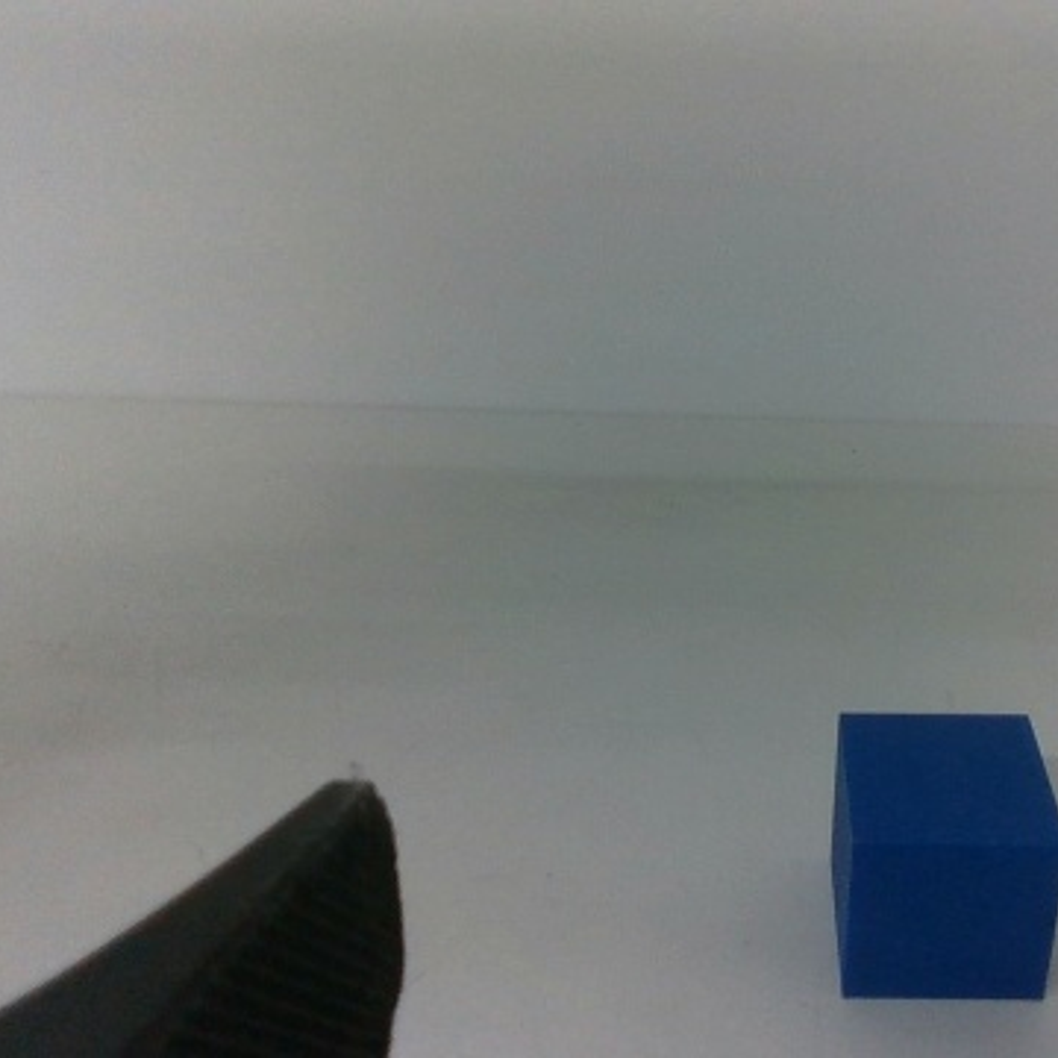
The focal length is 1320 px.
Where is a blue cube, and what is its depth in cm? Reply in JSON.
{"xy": [950, 853], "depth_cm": 30.4}
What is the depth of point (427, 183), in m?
0.599
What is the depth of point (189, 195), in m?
0.607
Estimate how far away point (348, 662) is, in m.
0.457
